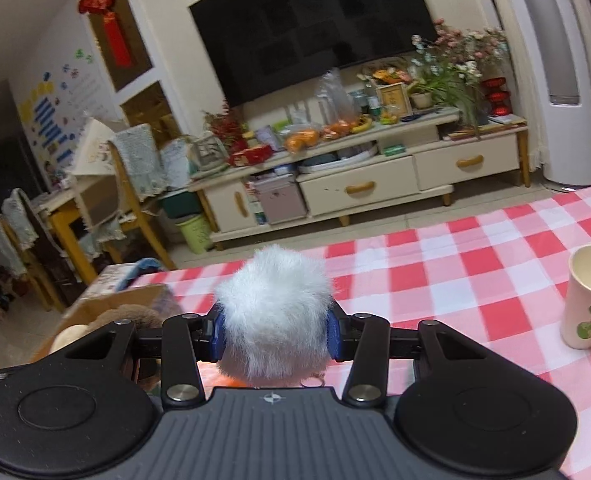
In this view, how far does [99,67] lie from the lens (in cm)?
155.2

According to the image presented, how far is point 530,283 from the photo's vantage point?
0.278 m

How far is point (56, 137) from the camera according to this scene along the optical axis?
76.74 inches

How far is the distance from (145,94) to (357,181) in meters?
1.390

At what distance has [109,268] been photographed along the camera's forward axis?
2.613 feet

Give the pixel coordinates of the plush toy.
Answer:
(139,313)

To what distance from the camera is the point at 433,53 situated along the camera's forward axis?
114.4 centimetres

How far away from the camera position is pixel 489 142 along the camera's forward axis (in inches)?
42.88

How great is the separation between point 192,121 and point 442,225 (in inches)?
62.85

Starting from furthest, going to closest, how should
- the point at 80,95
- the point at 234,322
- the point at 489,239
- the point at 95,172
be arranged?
the point at 80,95 > the point at 95,172 > the point at 489,239 > the point at 234,322

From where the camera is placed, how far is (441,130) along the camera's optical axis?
120.1 centimetres

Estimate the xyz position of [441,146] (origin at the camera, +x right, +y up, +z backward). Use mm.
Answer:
(615, 378, -1155)

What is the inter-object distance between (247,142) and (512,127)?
1285 millimetres

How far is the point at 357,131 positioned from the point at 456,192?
21.84 inches

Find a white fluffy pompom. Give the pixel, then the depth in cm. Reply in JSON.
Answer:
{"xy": [274, 314], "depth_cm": 9.8}

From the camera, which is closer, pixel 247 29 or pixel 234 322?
pixel 234 322

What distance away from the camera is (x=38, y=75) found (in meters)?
1.654

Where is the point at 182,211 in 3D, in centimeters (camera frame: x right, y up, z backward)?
(-63.8, 15.8, -169.0)

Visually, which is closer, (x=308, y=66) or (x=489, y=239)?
(x=489, y=239)
